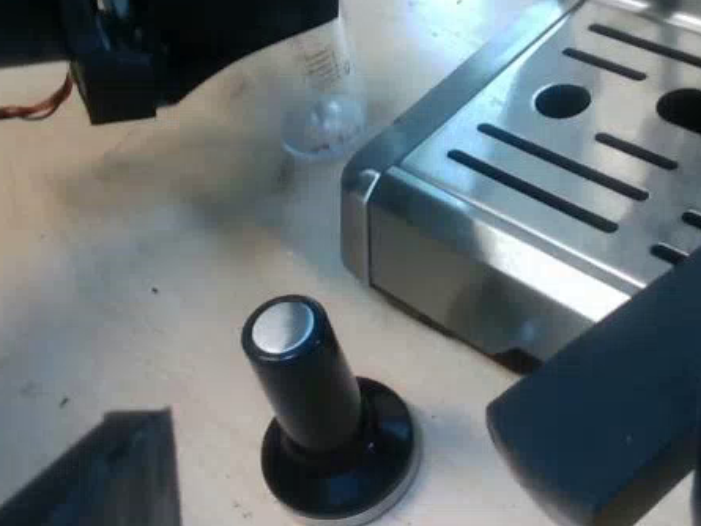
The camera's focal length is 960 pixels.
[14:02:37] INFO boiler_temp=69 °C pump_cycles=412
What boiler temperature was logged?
69 °C
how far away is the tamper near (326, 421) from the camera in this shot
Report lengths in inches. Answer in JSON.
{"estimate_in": 11.0}
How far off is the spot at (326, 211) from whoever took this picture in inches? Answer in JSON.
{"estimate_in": 15.6}
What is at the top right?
It is a metal drip tray with slots and round holes.
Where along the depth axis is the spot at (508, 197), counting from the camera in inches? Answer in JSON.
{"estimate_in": 11.6}
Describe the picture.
A close view of a pale work surface with coffee-making gear on it, including a black-handled tool and a slotted metal tray, with dark objects at the edges.
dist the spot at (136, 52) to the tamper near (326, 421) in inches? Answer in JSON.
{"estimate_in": 4.9}
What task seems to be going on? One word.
Coffee-making
